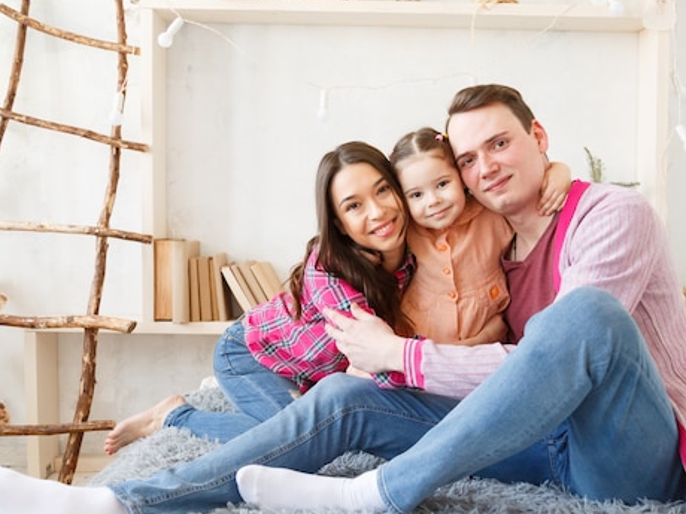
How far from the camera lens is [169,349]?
3141 millimetres

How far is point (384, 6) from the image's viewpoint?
2.79 metres

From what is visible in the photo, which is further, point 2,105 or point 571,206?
point 2,105

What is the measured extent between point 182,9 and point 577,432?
6.84 feet

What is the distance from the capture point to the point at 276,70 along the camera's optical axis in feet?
10.0

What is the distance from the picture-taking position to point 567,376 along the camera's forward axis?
1260mm

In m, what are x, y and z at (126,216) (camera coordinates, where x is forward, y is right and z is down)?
(3.10, -0.81, -0.15)

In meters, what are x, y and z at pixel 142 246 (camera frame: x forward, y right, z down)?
(2.96, -0.72, -0.04)

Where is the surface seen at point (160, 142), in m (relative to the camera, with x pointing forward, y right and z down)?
(2.99, -0.66, -0.42)

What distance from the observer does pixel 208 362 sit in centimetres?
314

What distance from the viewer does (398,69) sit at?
3.04 metres

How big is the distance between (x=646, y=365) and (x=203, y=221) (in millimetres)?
2061

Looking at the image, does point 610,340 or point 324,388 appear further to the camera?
point 324,388

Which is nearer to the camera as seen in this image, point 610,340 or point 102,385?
point 610,340

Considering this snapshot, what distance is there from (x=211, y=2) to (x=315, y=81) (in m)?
0.47

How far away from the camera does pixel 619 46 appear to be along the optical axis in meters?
2.99

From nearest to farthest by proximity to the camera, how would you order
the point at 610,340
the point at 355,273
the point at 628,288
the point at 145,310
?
the point at 610,340 → the point at 628,288 → the point at 355,273 → the point at 145,310

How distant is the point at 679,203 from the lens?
304 cm

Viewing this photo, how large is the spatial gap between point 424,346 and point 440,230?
365mm

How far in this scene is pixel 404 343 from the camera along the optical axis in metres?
1.59

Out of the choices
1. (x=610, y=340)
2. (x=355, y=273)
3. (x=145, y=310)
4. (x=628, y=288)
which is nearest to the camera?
(x=610, y=340)

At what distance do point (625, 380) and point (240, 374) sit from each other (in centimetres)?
112

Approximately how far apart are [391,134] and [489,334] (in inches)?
56.2
